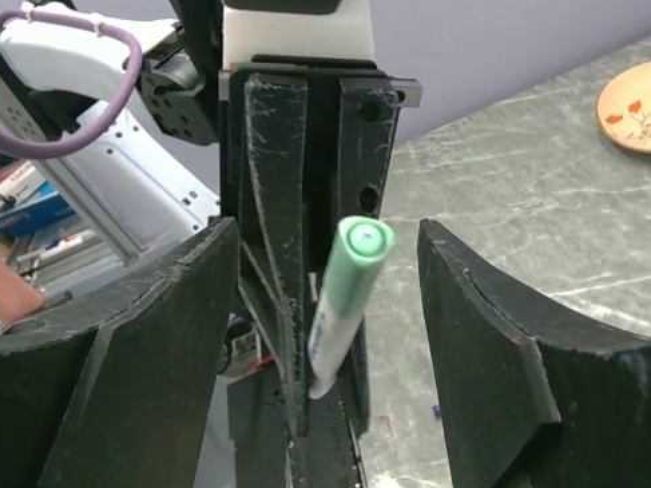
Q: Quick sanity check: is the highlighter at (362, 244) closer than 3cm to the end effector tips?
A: No
